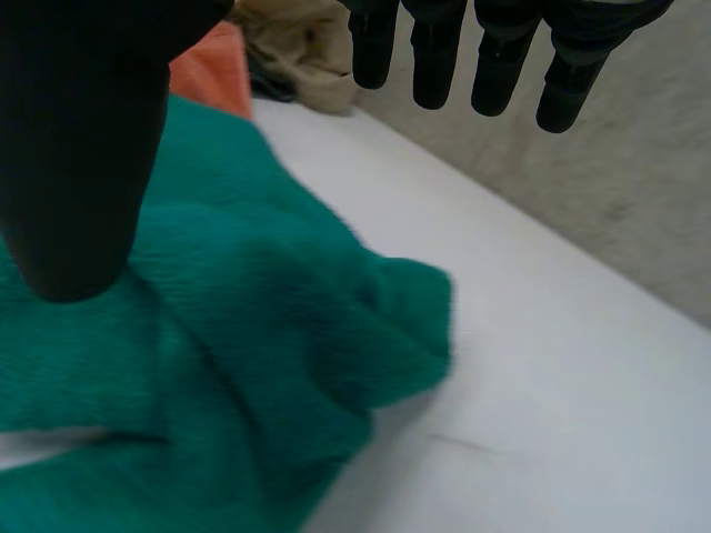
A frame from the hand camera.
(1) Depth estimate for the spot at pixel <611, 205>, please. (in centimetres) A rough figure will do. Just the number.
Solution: 63
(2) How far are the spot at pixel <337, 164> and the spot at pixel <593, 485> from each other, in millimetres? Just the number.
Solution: 433
